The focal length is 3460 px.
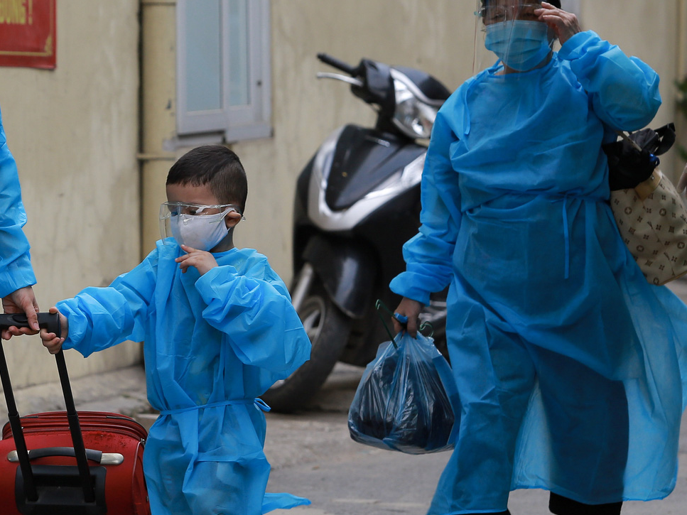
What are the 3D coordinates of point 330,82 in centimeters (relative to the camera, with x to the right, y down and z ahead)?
(-7, -102, 2014)

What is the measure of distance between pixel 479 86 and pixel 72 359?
22.8ft

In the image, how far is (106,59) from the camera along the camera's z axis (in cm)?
1603

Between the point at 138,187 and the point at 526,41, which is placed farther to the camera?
the point at 138,187

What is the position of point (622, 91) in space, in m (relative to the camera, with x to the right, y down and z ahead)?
(0.67, -0.40, 8.33)

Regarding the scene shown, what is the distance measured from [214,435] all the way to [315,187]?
25.4 feet

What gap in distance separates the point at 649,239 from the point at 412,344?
663 mm

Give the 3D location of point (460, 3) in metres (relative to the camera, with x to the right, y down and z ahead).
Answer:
(0.77, -1.69, 23.00)

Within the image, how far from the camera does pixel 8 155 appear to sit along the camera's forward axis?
26.4 ft

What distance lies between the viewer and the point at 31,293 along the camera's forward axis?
7.76 metres

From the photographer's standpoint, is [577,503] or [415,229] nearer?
[577,503]

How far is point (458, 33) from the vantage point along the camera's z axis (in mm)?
22998

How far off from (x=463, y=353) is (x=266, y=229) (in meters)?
9.82

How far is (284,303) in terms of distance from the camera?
25.5 ft

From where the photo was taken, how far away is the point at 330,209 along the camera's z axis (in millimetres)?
15290

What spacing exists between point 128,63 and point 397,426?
7998 mm

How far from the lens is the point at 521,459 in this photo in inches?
348

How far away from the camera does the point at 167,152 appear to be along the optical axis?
54.4ft

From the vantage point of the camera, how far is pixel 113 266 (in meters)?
16.2

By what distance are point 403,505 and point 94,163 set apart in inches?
168

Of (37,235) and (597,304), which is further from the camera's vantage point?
(37,235)
